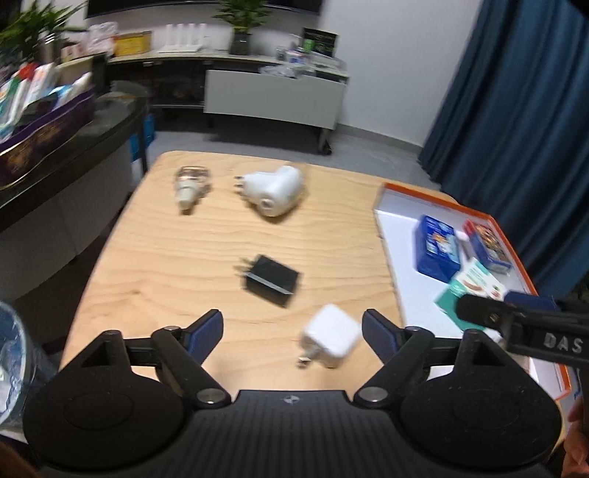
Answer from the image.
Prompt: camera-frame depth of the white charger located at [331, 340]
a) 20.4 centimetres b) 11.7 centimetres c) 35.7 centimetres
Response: a

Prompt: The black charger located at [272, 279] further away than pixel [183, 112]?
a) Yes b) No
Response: b

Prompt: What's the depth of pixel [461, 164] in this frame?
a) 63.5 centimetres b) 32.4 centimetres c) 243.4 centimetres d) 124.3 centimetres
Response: d

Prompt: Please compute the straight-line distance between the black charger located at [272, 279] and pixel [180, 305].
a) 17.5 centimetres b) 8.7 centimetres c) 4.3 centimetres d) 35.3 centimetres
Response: b

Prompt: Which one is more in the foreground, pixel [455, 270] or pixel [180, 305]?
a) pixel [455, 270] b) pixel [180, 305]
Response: b

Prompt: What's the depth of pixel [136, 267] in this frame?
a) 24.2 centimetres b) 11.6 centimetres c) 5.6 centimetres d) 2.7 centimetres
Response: a

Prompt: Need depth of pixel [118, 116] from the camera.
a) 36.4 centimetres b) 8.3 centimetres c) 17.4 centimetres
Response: a

